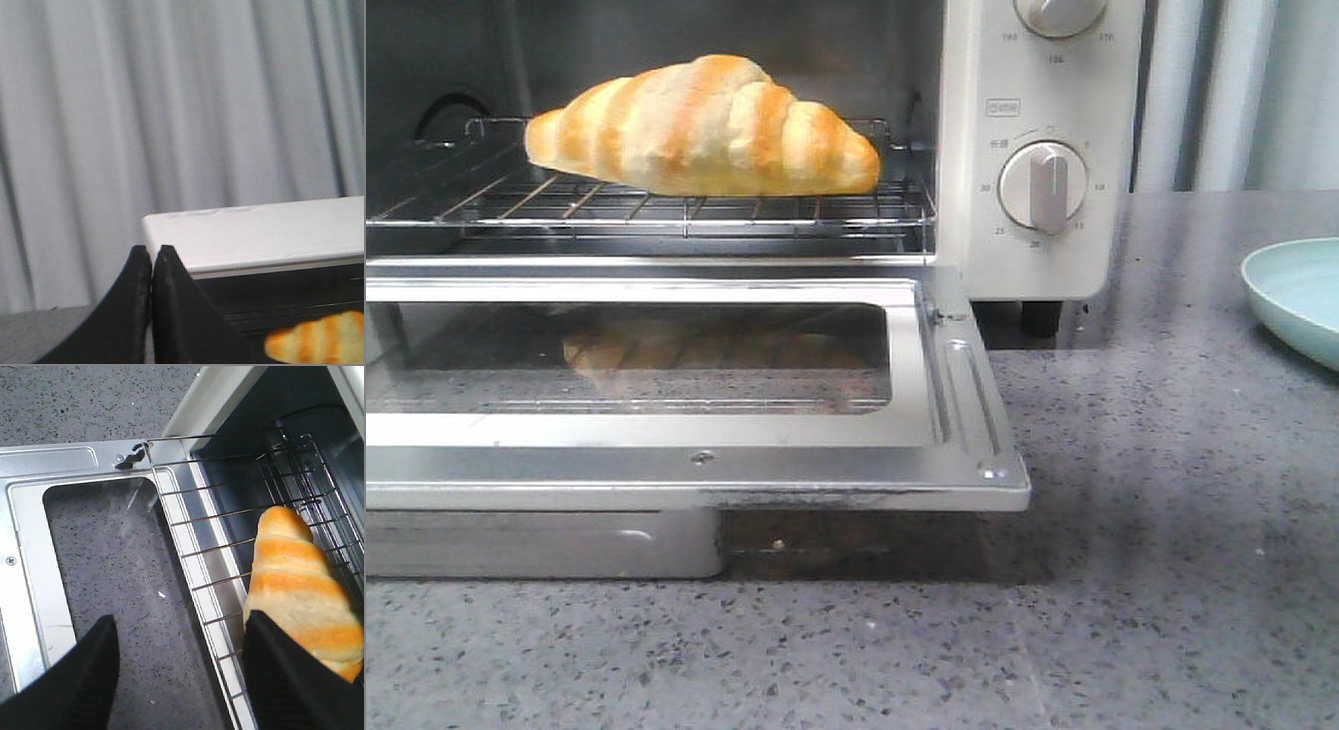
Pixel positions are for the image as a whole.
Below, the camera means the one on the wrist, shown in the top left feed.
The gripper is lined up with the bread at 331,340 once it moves 187 mm to the right and 232 mm down.
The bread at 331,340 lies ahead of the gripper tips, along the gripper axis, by 201 mm.
